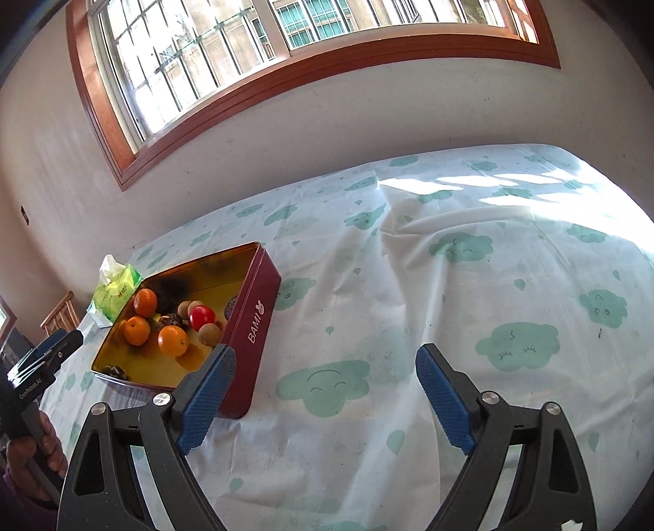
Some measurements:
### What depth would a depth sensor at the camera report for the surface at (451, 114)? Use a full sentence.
The distance from the camera to the surface at (451, 114) comes out to 46.0 cm.

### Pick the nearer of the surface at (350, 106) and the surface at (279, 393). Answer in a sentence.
Between the surface at (279, 393) and the surface at (350, 106), the nearer to the camera turns out to be the surface at (279, 393).

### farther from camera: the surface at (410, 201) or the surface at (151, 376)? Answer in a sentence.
Of the surface at (410, 201) and the surface at (151, 376), the camera is farther from the surface at (410, 201).

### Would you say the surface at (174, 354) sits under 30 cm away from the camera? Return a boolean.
true

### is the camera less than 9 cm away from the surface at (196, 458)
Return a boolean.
false

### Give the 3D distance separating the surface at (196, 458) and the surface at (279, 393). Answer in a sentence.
Taking depth into account, the surface at (196, 458) and the surface at (279, 393) are 9.6 cm apart.

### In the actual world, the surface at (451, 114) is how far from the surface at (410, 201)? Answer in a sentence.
The Euclidean distance from the surface at (451, 114) to the surface at (410, 201) measures 37.9 cm.

